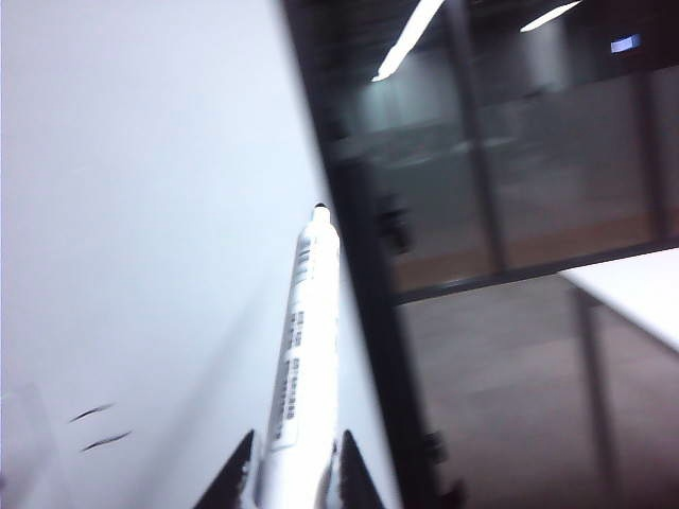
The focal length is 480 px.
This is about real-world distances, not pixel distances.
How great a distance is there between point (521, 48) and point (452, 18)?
1.466ft

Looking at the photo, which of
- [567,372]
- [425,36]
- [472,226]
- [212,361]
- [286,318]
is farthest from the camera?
[472,226]

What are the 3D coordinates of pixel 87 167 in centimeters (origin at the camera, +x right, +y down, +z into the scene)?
(-18.8, -6.3, 35.3)

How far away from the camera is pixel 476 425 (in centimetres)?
185.2

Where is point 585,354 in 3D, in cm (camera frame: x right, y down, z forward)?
(57.2, 24.3, 115.8)

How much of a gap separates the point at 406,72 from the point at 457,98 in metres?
0.343

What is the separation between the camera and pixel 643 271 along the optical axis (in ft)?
3.472

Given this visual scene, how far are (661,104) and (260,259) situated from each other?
336.6cm

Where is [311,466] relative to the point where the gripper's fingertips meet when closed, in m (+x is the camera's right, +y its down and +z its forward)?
(0.003, 0.003, -0.005)

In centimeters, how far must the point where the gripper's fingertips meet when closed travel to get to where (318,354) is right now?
2.5

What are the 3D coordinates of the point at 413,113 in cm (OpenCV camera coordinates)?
(40.9, -84.1, 292.0)

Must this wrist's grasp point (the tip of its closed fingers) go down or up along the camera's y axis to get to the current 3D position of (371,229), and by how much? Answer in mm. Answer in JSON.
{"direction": "up", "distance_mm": 55}

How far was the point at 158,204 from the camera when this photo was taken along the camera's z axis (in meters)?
0.361

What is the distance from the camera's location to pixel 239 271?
1.228 feet

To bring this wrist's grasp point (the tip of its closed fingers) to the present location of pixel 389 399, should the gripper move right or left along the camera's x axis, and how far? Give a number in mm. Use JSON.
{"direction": "right", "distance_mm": 45}

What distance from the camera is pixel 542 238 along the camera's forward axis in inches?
122.10

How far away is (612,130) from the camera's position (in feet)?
9.735

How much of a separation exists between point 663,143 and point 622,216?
0.498 m

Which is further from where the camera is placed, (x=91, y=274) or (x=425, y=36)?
(x=425, y=36)

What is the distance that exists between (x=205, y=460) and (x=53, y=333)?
160 mm

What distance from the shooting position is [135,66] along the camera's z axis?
1.120 feet

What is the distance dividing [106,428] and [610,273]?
1058 millimetres

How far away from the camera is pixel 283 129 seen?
0.355m

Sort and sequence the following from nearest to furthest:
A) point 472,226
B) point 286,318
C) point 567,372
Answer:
point 286,318 < point 567,372 < point 472,226

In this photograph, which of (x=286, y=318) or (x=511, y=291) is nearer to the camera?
(x=286, y=318)

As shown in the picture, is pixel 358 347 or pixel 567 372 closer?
pixel 358 347

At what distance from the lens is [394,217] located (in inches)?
14.15
